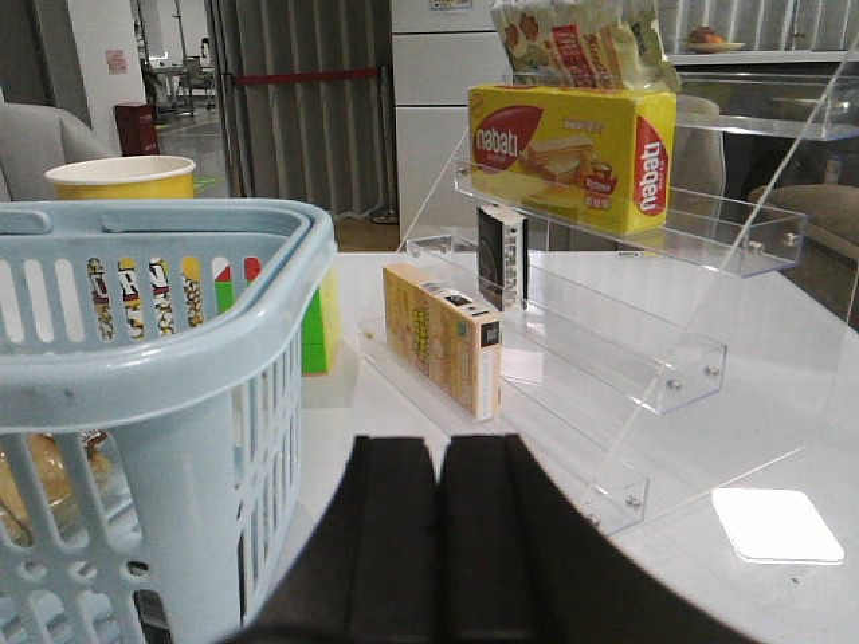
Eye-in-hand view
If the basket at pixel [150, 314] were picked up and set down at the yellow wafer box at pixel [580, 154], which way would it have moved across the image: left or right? right
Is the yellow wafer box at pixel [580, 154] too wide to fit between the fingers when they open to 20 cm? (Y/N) N
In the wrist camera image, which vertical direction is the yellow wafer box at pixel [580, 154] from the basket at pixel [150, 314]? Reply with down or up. up
